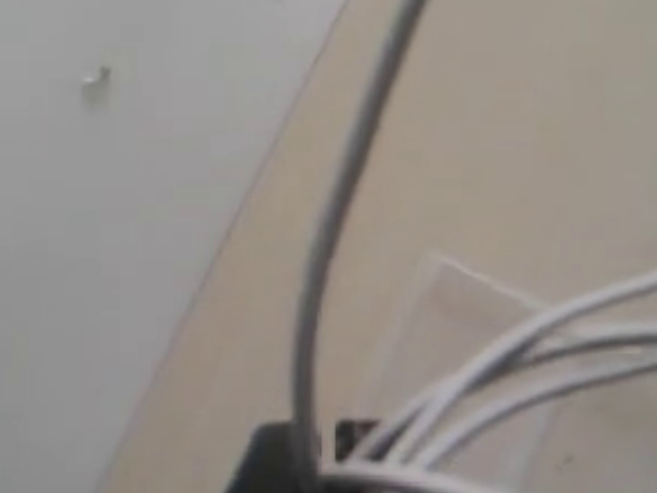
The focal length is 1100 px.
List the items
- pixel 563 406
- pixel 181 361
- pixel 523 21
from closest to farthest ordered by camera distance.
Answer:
pixel 563 406 < pixel 523 21 < pixel 181 361

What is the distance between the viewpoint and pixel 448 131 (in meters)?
0.574

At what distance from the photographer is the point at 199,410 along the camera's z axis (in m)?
0.642

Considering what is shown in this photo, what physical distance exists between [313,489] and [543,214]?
1.402 feet

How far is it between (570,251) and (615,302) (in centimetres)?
4.4

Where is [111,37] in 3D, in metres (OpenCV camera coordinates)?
(-0.111, -0.108, 0.564)

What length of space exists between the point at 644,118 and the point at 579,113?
3.5cm

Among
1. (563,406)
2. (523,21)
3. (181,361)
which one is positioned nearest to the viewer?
(563,406)

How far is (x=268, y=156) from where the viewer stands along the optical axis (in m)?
0.658

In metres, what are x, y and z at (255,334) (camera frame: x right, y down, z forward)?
(-0.042, 0.050, 0.629)

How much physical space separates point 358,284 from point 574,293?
0.437ft

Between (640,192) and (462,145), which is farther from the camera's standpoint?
(462,145)

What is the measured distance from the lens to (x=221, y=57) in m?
0.611

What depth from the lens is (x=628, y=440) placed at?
44.8 centimetres

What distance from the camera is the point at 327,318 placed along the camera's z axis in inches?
23.19

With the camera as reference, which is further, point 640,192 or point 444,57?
point 444,57

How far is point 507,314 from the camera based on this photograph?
1.673 feet

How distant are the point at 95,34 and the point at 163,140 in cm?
7.3

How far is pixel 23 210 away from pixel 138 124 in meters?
0.076

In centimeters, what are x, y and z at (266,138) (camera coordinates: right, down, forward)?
(-3.7, -6.4, 65.2)

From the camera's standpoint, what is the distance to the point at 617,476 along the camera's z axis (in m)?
0.446

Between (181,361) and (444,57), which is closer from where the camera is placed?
(444,57)

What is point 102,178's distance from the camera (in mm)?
589
